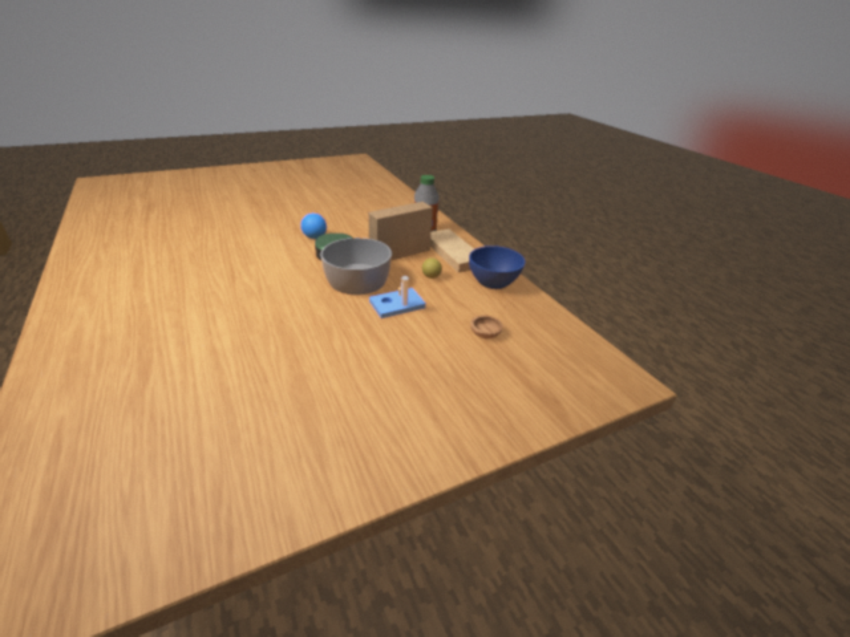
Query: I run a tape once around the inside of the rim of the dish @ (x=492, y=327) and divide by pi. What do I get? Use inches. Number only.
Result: 1.7
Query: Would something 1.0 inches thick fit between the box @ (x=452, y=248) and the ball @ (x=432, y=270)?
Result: yes
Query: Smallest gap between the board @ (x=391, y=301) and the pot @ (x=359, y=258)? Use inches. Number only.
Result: 0.9
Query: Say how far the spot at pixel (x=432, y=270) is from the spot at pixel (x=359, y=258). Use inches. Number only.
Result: 6.1
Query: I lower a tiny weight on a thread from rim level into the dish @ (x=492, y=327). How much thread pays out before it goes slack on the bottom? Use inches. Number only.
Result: 0.5
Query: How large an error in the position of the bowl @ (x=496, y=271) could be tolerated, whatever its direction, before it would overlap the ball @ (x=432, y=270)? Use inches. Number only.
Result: 2.1
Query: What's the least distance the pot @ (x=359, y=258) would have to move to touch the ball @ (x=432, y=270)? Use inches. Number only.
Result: 2.5
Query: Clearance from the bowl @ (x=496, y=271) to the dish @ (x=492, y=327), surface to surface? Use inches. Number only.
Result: 3.7
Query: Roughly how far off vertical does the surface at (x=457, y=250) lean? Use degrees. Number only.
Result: 89
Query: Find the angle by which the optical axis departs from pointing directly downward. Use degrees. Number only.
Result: 55
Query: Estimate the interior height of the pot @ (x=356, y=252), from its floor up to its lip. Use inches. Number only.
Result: 2.1
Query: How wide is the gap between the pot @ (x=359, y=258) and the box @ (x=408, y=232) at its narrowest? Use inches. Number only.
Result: 0.4
